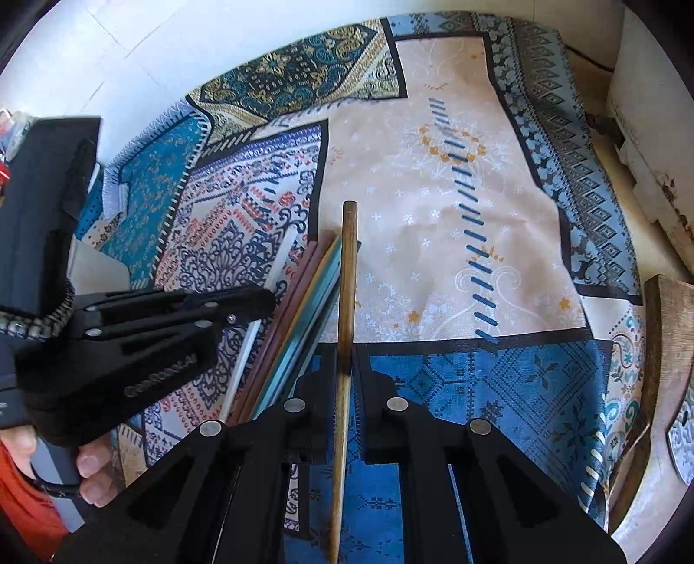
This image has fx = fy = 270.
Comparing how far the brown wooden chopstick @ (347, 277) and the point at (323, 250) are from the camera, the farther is the point at (323, 250).
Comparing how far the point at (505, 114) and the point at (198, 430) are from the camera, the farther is the point at (505, 114).
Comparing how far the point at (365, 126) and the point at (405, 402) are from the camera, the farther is the point at (365, 126).
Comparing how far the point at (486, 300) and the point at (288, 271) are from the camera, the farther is the point at (288, 271).
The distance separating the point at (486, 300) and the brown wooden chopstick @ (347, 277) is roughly 0.080 m.
